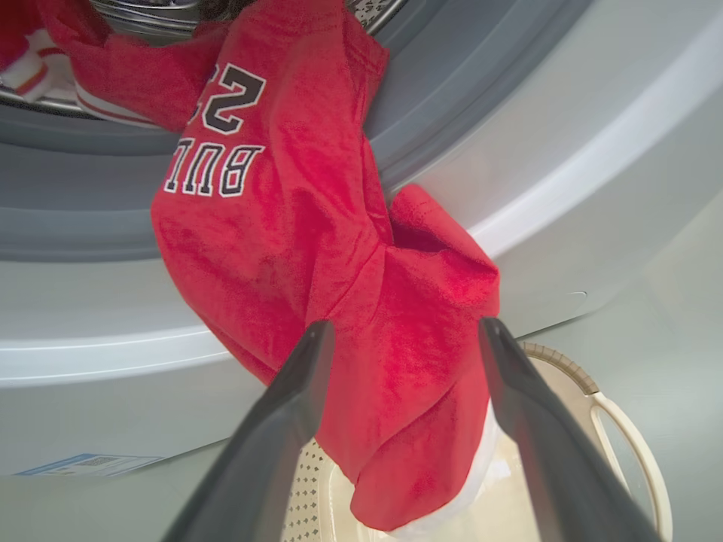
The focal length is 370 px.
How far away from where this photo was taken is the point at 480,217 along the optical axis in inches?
7.93

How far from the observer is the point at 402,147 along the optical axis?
0.161 m

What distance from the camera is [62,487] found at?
0.359m

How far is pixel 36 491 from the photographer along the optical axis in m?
0.356

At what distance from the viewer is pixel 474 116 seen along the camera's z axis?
6.12 inches

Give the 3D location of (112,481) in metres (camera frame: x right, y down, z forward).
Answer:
(-0.243, 0.206, 0.367)

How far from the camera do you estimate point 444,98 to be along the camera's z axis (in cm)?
14.7

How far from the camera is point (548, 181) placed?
0.187 metres

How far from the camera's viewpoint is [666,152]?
16.5 centimetres

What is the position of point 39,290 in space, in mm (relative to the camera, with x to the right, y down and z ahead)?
(-147, 9, 179)

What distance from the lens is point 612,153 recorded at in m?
0.165

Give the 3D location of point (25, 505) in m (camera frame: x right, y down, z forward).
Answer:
(-0.316, 0.220, 0.349)
